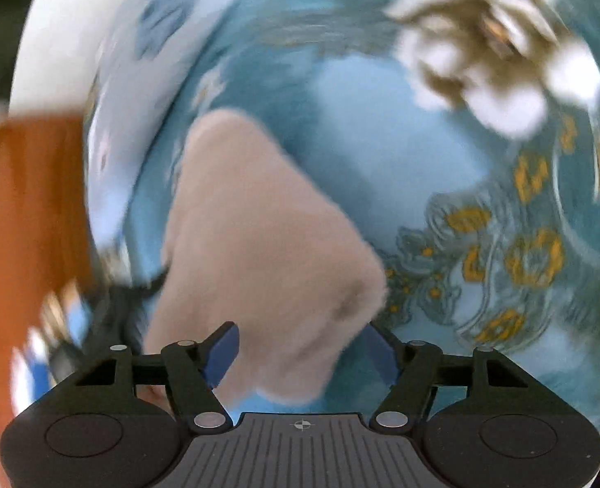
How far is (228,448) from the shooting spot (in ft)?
0.15

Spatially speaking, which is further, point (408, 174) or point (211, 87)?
point (211, 87)

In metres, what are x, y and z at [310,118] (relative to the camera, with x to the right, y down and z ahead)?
(0.009, -0.112, 0.259)

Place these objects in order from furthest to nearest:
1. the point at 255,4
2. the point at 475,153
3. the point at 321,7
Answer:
the point at 255,4 → the point at 321,7 → the point at 475,153

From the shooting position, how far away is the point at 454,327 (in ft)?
0.58

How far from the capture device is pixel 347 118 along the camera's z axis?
0.761 feet

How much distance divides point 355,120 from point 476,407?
219 millimetres

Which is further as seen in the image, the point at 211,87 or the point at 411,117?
the point at 211,87

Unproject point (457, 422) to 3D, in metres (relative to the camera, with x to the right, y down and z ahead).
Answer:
(0.033, 0.037, 0.051)

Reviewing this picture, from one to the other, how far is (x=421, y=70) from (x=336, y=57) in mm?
85

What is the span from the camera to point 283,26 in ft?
0.93

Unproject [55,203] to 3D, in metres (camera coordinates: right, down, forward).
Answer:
(-1.009, -0.182, 0.968)

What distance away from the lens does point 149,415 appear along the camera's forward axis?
0.05m

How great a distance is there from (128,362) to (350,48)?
26.9cm

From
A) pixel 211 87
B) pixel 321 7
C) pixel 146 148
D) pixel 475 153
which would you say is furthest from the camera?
pixel 146 148

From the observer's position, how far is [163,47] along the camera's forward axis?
415 mm

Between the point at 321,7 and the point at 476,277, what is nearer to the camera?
the point at 476,277

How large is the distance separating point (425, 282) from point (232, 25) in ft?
1.36

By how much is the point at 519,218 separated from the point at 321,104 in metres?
0.18

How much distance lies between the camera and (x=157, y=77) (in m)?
0.42

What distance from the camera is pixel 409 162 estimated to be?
198 mm

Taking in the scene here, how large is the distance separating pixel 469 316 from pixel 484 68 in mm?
163

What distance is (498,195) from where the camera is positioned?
15.6 cm
